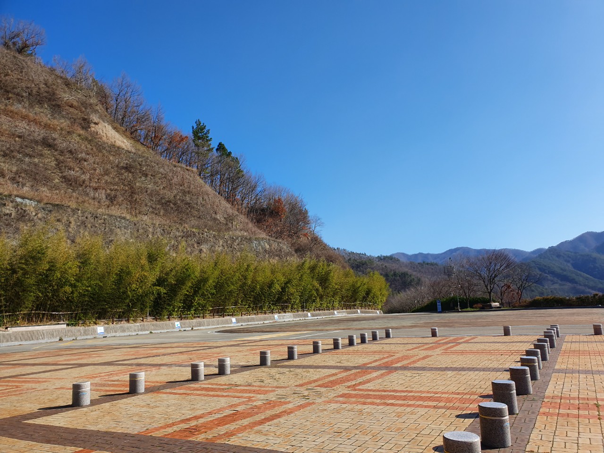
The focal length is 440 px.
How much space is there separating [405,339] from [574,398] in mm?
9615

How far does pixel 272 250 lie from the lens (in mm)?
56625

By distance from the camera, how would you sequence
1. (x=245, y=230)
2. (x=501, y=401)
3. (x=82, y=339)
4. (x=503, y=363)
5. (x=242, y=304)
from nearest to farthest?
1. (x=501, y=401)
2. (x=503, y=363)
3. (x=82, y=339)
4. (x=242, y=304)
5. (x=245, y=230)

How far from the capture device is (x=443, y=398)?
6.42 metres

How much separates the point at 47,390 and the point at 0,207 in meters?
28.1

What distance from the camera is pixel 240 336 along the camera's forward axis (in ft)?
67.2

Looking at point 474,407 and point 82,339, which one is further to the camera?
point 82,339

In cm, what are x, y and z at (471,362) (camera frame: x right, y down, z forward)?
(371, 298, 962)

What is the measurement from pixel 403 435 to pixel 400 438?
0.43 ft

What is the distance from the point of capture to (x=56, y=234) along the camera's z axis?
27.0m

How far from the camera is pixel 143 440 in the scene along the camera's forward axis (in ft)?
16.6

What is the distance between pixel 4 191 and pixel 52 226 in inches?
174

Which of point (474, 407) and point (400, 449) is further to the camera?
point (474, 407)

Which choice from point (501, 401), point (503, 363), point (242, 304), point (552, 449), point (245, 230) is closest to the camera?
point (552, 449)

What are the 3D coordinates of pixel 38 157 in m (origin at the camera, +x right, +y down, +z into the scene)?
(-25.96, -6.81, 43.16)

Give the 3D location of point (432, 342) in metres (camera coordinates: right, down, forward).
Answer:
(4.23, 3.74, 14.14)

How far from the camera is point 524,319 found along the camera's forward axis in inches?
982

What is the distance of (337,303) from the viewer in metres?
51.7

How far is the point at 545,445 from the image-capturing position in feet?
14.0

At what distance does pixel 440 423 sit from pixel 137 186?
51.3m

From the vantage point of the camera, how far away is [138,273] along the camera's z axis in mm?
25828

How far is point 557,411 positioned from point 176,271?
2677 cm

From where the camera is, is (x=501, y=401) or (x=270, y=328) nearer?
(x=501, y=401)
